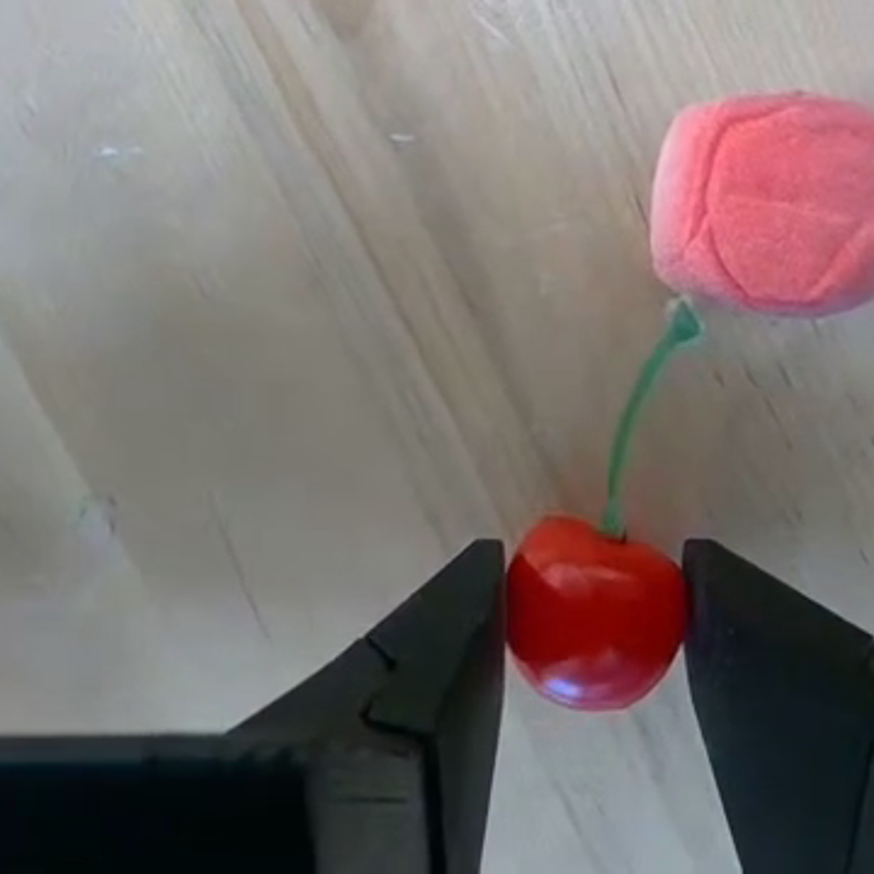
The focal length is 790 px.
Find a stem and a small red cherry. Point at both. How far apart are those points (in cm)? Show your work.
Stem: pixel (683, 328), depth ≈ 10.7 cm
Small red cherry: pixel (596, 586), depth ≈ 10.1 cm
Difference in the image plane ≈ 3.6 cm
Depth difference = 10.7 - 10.1 = 0.6 cm
Total distance = √(difference in the image plane² + depth difference²) = √(3.6² + 0.6²) = 3.6 cm
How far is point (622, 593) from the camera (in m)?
0.101
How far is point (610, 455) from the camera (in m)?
0.111
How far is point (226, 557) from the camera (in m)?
0.118
